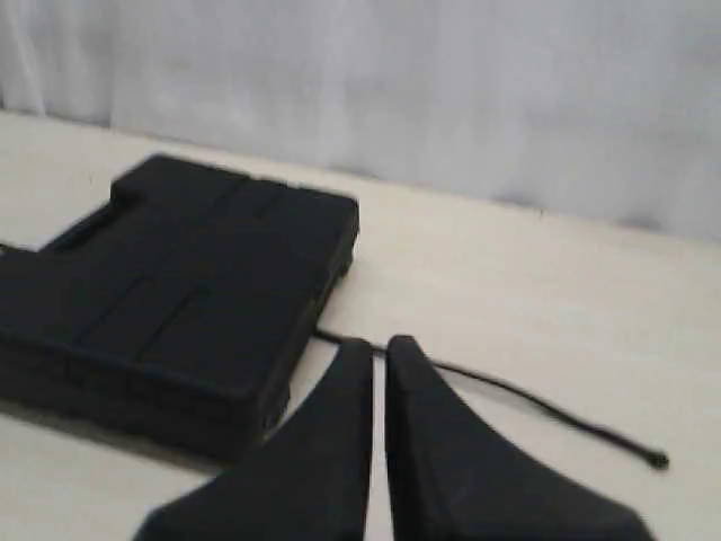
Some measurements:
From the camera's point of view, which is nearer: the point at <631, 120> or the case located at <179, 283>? Going with the case located at <179, 283>.
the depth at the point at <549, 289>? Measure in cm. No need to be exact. It's about 55 centimetres away.
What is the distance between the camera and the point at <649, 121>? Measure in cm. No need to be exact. I'd estimate 58 centimetres.
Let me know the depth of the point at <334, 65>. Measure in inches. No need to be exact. That's 25 inches.
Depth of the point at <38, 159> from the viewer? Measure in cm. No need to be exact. That's 65 centimetres.
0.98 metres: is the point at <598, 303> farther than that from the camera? no
